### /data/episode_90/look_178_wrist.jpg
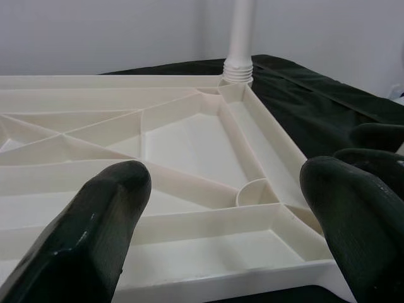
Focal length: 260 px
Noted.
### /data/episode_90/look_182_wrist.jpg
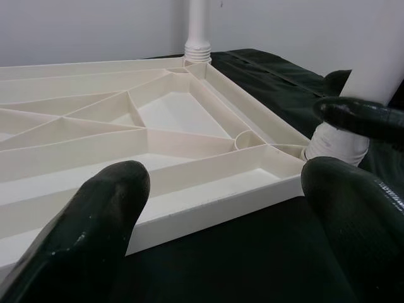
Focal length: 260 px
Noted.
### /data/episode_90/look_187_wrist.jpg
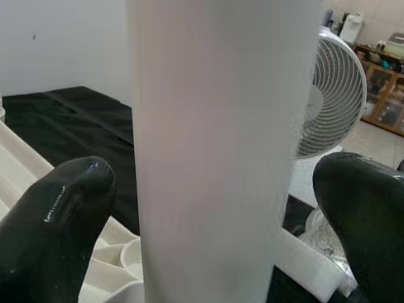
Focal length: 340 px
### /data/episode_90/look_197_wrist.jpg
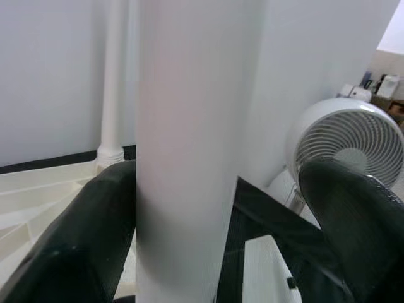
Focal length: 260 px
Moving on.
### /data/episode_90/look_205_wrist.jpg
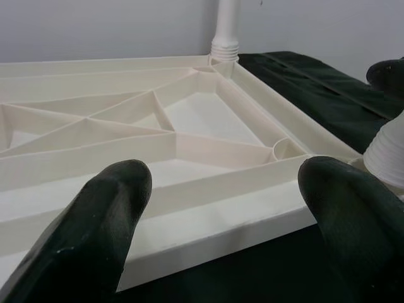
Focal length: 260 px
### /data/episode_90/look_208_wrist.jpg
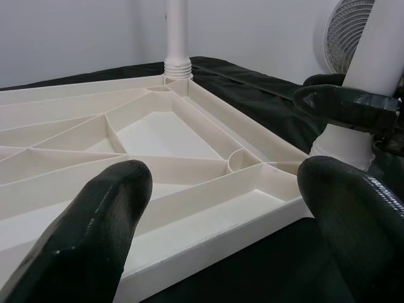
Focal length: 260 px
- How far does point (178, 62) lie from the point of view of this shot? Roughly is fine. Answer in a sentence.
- The distance between the lens and point (178, 62) is 42 cm.
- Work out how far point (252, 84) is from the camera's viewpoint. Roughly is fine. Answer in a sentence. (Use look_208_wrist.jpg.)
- Point (252, 84) appears at a camera distance of 52 cm.
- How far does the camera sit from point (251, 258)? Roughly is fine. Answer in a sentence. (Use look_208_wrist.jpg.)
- Point (251, 258) sits 19 cm from the camera.
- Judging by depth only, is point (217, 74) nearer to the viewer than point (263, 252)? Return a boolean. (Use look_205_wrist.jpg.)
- false
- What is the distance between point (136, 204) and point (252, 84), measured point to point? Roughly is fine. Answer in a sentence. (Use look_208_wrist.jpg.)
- The real-world distance between point (136, 204) and point (252, 84) is approximately 47 cm.
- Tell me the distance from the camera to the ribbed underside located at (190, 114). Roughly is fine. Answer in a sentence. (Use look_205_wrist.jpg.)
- The image puts the ribbed underside located at (190, 114) at a depth of 34 cm.
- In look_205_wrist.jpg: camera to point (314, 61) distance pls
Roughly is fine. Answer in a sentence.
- The z-distance from the camera to point (314, 61) is 60 cm.
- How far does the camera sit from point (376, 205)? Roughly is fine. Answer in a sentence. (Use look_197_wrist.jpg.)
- Judging by eye, point (376, 205) is 6 cm from the camera.
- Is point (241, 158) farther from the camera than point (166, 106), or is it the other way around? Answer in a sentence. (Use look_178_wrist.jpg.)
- Between point (241, 158) and point (166, 106), the greater distance from the camera belongs to point (166, 106).
